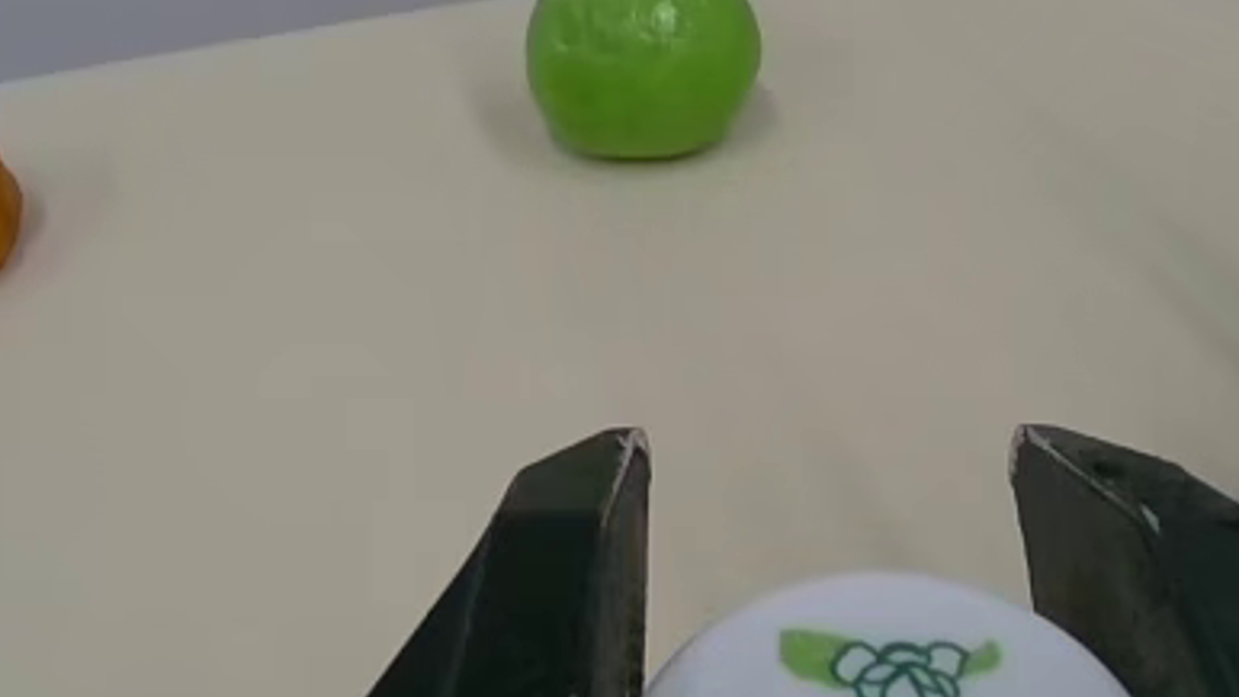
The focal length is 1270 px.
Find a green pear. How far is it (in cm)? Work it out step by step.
Position in the image: (643, 24)
Endpoints: (534, 12), (752, 12)
Size in pixels = 752 - 534 = 218 px
Actual size: about 6.9 cm
Depth = focal length * actual size / size in pixels = 1270 * 6.9 / 218 = 40.2 cm
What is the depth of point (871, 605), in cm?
7.7
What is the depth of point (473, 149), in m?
0.420
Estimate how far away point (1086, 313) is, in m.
0.337
